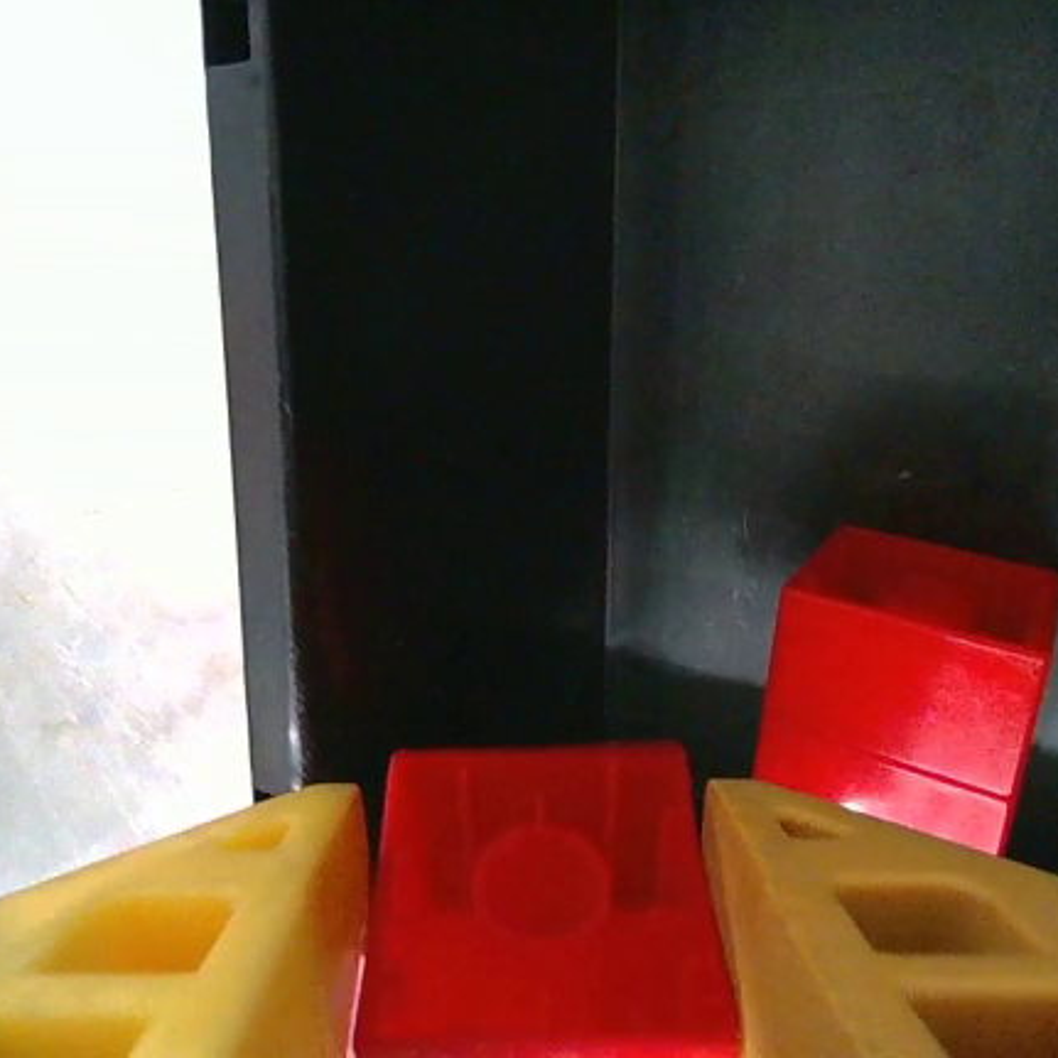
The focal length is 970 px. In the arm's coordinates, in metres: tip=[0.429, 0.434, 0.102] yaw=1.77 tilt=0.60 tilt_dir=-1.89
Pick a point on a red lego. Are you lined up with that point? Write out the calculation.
Red lego: at (541, 951)
Where the gripper would land if lowered straight down: (529, 835)
Gap right in the picture ≈ 0.009 m
Gap up in the picture ≈ -0.002 m
Picture right, in the arm's axes = (cos(yaw), sin(yaw)) = (cos(1.77), sin(1.77)) = (-0.198, 0.980)
Picture up, in the arm's axes = (-sin(yaw), cos(yaw)) = (-0.980, -0.198)
Move = gap right × picture right + gap up × picture up = 0.009 × (-0.198, 0.980) + (-0.002) × (-0.980, -0.198) = (0.000, 0.009) m
Goal = tip + move = (0.429, 0.434) + (0.000, 0.009) = (0.429, 0.443) m
Distance to move = √(0.000² + 0.009²) = 0.009 m
Lined up (within 0.02 m)? 0.009 < 0.02, so yes
